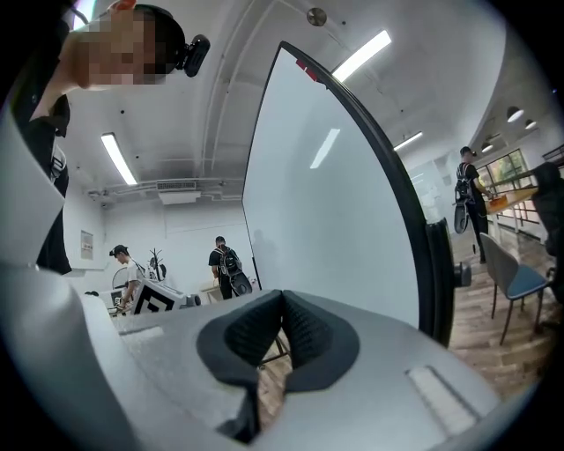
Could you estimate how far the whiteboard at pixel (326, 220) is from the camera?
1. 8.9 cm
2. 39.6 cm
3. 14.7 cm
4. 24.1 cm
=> 4
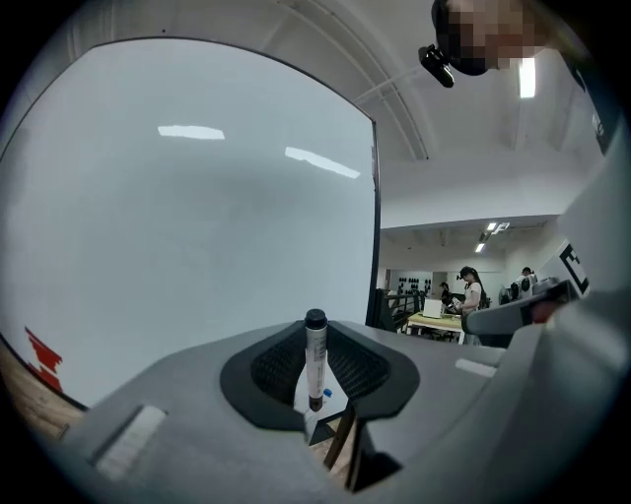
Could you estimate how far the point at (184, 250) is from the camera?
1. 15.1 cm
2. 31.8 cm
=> 1
